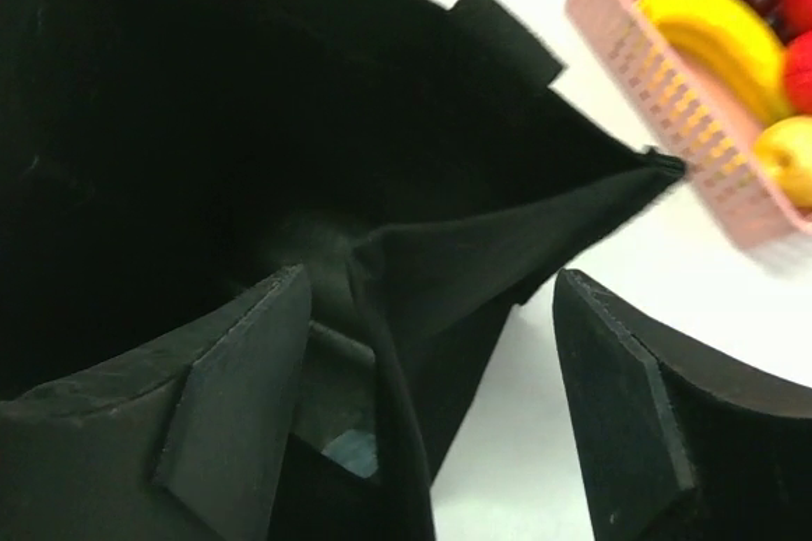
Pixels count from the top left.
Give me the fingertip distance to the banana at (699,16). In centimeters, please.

About 43.4 cm.

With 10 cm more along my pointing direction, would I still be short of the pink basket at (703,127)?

yes

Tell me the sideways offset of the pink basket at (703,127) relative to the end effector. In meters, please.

Should be 0.201 m right.

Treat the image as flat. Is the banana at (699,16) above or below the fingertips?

The banana at (699,16) appears above the fingertips in the image.

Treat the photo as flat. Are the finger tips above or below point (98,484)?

In the photo, the finger tips are above point (98,484).

